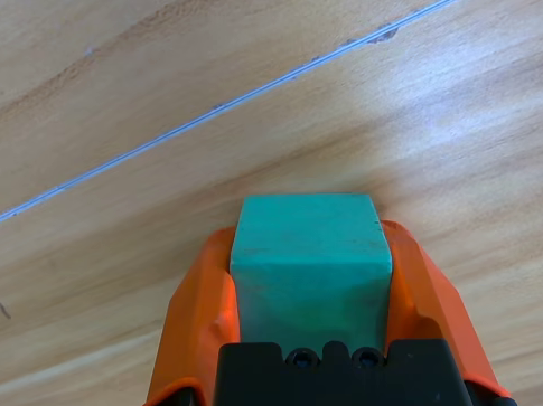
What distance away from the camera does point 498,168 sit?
133mm

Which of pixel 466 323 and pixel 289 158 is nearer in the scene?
pixel 466 323

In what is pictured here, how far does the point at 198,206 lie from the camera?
14.7 centimetres

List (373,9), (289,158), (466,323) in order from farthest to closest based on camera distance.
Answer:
(289,158) → (373,9) → (466,323)

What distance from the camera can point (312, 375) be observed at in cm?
7.0

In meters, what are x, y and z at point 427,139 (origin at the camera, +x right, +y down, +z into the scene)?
(0.046, -0.019, 0.131)

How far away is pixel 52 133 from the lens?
0.139 meters

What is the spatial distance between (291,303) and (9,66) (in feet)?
0.351

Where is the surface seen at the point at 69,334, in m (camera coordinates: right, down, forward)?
(-0.081, 0.054, 0.177)

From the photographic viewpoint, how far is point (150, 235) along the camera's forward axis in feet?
0.503

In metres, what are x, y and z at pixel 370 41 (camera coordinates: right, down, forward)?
(0.027, -0.044, 0.120)

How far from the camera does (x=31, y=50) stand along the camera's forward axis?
0.128 meters

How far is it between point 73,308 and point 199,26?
117 mm

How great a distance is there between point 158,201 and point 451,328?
98mm

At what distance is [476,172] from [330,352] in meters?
0.084

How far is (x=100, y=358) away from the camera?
0.182 meters

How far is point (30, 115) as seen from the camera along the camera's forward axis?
137 millimetres

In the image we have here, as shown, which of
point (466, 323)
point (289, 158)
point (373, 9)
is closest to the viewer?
point (466, 323)

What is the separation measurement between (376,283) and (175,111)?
0.251 feet

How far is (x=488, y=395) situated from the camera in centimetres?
8.0

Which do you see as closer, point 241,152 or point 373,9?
point 373,9

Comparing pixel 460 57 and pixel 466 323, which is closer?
pixel 466 323

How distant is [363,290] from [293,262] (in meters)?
0.019
